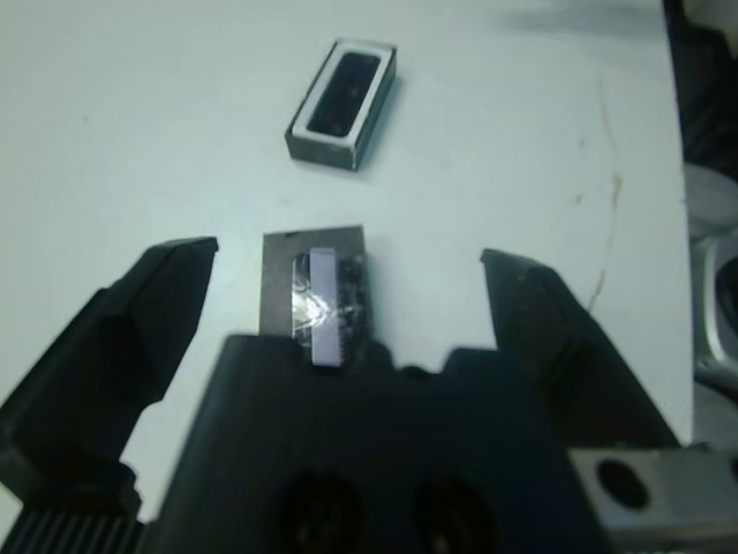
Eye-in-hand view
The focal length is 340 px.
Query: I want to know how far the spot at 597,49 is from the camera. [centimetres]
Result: In this image, the depth of the spot at 597,49 is roughly 26.1 centimetres.
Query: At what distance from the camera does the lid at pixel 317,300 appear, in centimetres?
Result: The camera is separated from the lid at pixel 317,300 by 15.7 centimetres.
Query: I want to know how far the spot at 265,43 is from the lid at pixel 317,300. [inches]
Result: Straight-line distance, the spot at 265,43 to the lid at pixel 317,300: 10.2 inches.
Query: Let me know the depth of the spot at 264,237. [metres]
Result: The range from the camera to the spot at 264,237 is 0.176 metres.
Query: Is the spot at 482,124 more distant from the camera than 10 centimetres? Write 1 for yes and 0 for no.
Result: 1
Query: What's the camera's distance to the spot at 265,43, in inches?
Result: The spot at 265,43 sits 11.5 inches from the camera.
